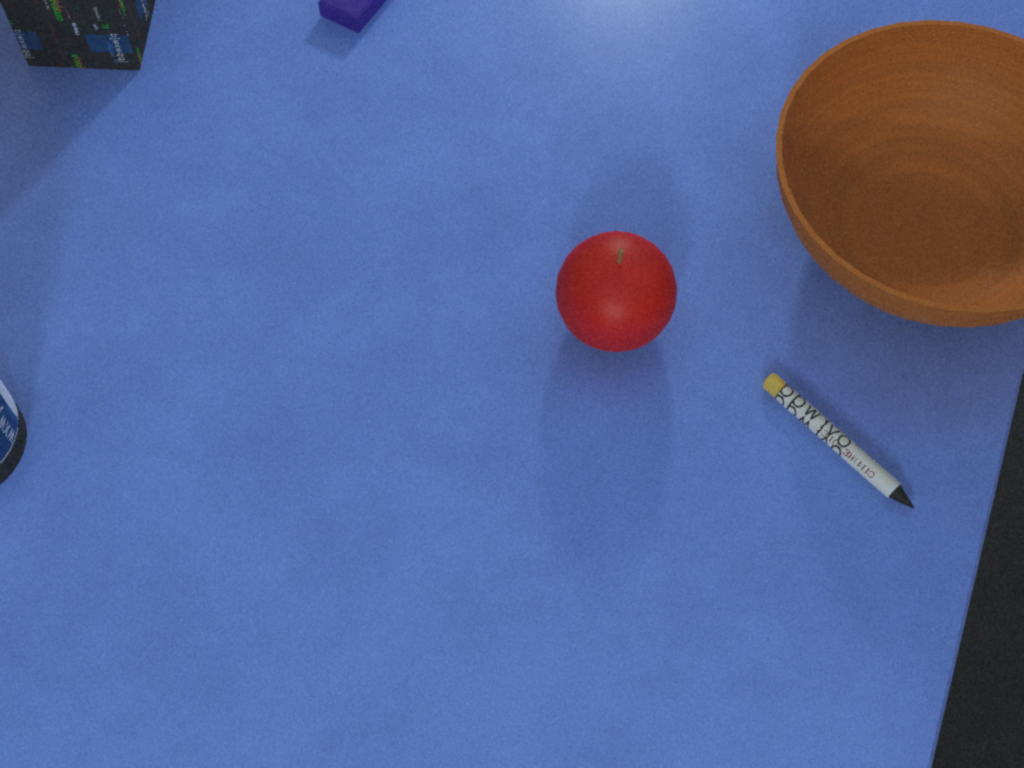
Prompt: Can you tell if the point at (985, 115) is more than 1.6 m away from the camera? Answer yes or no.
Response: No.

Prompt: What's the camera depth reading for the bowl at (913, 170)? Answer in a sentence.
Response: The range from the camera to the bowl at (913, 170) is 0.821 m.

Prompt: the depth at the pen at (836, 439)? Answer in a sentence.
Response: Seen from the camera, the pen at (836, 439) lies at a depth of 0.738 m.

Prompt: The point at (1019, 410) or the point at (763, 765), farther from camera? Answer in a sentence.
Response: Of the point at (1019, 410) and the point at (763, 765), the more distant from the viewpoint is the point at (1019, 410).

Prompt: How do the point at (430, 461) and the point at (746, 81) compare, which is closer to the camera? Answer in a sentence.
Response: Of the point at (430, 461) and the point at (746, 81), the shallower in depth is the point at (430, 461).

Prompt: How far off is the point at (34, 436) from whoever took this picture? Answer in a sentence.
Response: The point at (34, 436) appears at a camera distance of 0.750 m.

